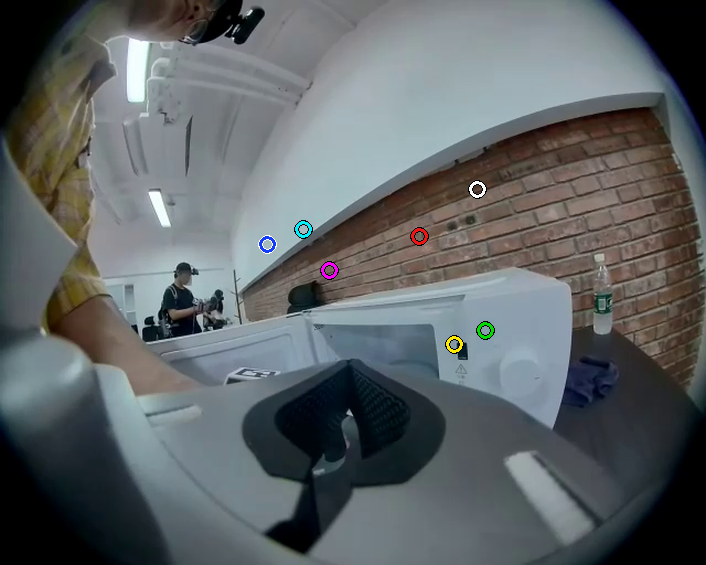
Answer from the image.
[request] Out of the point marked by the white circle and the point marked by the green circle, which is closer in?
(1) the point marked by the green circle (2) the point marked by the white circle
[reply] 1
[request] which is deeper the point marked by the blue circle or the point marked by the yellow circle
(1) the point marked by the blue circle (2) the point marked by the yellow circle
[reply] 1
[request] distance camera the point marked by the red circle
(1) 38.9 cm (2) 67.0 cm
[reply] 2
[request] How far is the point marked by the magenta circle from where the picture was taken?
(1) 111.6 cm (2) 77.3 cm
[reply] 1
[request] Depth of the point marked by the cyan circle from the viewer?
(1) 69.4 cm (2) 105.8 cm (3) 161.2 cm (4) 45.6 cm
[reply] 2
